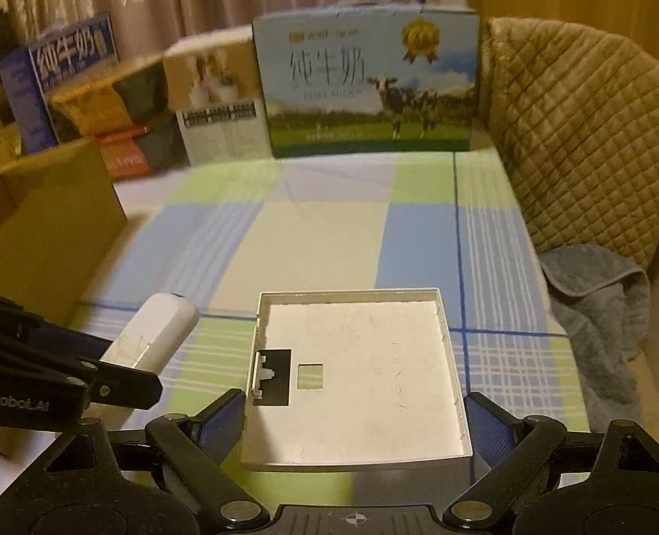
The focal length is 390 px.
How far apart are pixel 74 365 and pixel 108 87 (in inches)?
18.29

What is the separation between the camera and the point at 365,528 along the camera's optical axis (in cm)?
5.0

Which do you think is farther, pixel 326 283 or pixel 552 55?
pixel 552 55

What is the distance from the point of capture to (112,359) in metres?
0.180

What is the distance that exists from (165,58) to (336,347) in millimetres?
484

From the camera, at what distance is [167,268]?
0.395 metres

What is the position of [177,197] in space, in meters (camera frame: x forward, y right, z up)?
(0.501, -0.205, 0.097)

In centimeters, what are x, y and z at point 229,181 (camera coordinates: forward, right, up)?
(51.1, -13.5, 11.7)

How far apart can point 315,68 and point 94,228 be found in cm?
32.7

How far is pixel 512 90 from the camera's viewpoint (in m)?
0.511

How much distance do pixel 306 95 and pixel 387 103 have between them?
10.4 cm

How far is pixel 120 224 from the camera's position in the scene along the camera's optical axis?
46.0 centimetres

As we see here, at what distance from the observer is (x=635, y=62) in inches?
16.77

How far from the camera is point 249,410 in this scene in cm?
13.6

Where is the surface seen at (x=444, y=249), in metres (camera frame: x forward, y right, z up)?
(0.369, 0.110, 0.018)

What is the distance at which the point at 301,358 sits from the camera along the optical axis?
0.504ft

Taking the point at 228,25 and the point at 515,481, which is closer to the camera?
the point at 515,481

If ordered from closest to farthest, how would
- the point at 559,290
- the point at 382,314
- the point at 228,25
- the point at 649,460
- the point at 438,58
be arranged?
the point at 649,460 < the point at 382,314 < the point at 438,58 < the point at 559,290 < the point at 228,25

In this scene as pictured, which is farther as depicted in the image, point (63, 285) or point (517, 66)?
point (517, 66)

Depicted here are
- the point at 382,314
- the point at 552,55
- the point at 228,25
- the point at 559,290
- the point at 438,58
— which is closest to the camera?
the point at 382,314

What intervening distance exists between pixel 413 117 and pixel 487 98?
0.518 ft

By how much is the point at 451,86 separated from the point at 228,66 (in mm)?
285

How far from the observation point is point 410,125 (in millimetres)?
493
